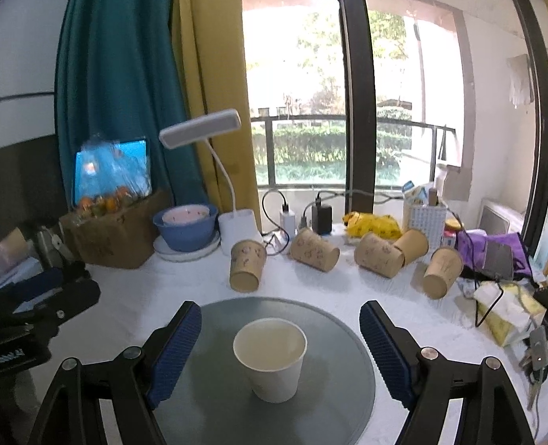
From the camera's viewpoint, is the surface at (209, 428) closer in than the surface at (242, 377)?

Yes.

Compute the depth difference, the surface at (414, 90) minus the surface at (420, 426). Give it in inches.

Depth difference is 68.8 inches.

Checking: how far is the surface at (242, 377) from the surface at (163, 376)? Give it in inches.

I'd say 9.2 inches.

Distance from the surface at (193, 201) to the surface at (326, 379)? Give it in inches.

Estimated: 22.2 inches.

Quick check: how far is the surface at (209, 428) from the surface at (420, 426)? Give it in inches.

Looks like 10.0 inches.

